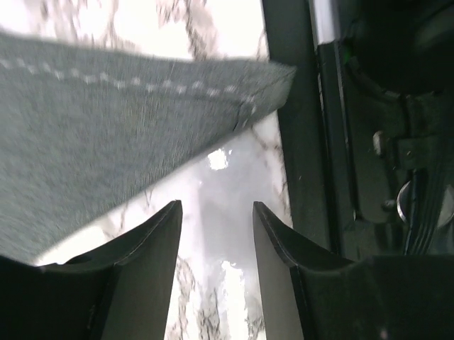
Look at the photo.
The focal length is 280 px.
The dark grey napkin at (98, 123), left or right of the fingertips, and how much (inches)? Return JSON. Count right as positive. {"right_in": -3.4}
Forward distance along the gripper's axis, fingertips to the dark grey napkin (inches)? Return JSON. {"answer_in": 2.8}
